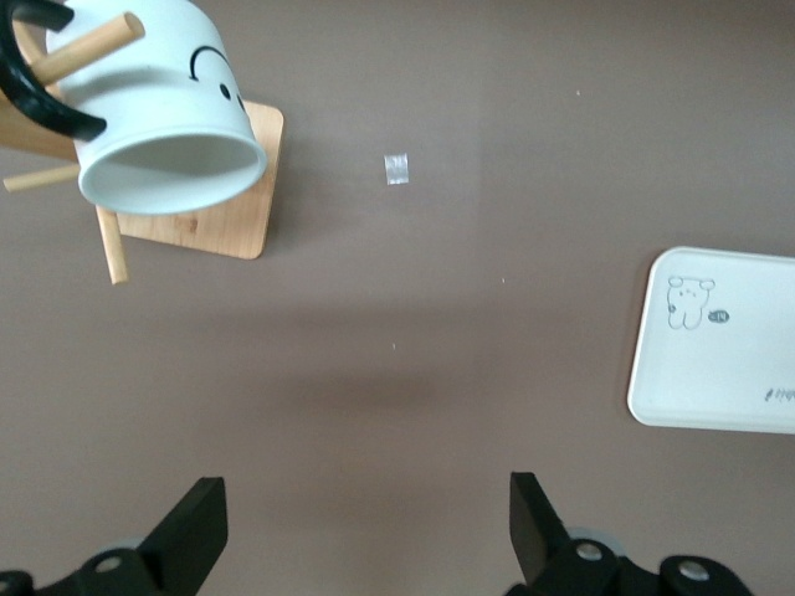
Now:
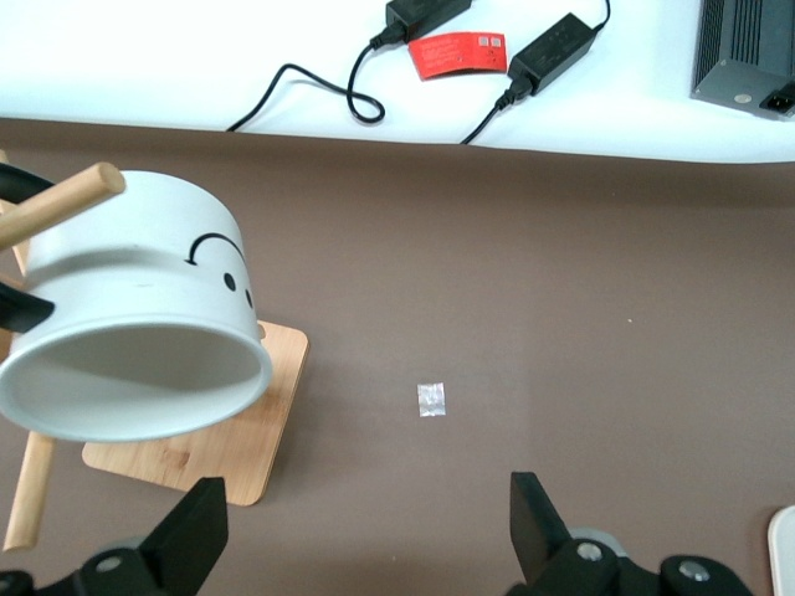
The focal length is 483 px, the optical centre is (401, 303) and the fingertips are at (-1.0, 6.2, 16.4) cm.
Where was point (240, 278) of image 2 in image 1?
[231, 87]
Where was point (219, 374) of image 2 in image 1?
[223, 163]
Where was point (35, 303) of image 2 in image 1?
[91, 120]
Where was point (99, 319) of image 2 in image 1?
[142, 133]
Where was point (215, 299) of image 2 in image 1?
[218, 109]
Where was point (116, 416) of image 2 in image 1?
[149, 195]
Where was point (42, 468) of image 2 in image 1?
[114, 232]
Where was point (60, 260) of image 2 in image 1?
[93, 80]
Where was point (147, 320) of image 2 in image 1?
[176, 132]
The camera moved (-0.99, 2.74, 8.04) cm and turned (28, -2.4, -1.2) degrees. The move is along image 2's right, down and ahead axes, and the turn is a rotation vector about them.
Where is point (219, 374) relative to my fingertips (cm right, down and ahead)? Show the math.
Same point in image 1: (223, 163)
Lens distortion: small
With the camera's turn undone = (223, 163) rotated by (-28, 2.4, 1.2) degrees = (250, 401)
Parallax in x = 250 − 219 = 31 px
Pixels from centre = 250 − 401 = -151 px
Depth = (focal length × move right − pixels from centre × move ahead) / parallax = (483 × (-0.99) − (-151) × 8.04) / 31 = (-478.17 − (-1214.04)) / 31 = 735.87 / 31 = 23.7 cm
Right of the camera = (x − centre x) × depth / focal length = (219 − 401) × 23.7 / 483 = -8.9 cm
Down from the camera = (y − centre y) × depth / focal length = (374 − 303) × 23.7 / 483 = 3.5 cm
Offset = (right, down, depth) − fingertips = (-8.9, 3.5, 23.7) − (-1.0, 6.2, 16.4) = (-7.9, -2.7, 7.3) cm
Between the fingers? no
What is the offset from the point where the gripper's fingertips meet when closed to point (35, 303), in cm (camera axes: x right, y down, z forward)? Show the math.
Same point in image 1: (91, 120)
Lens distortion: small
With the camera's turn undone = (91, 120) rotated by (-28, 2.4, 1.2) degrees = (137, 360)
Parallax in x = 137 − 35 = 102 px
Pixels from centre = 137 − 401 = -264 px
Depth = (focal length × move right − pixels from centre × move ahead) / parallax = (483 × (-0.99) − (-264) × 8.04) / 102 = (-478.17 − (-2122.56)) / 102 = 1644.39 / 102 = 16.1 cm
Right of the camera ≈ -12.4 cm
Down from the camera ≈ 0.0 cm
Offset = (right, down, depth) − fingertips = (-12.4, 0.0, 16.1) − (-1.0, 6.2, 16.4) = (-11.4, -6.2, -0.3) cm
Between the fingers? no
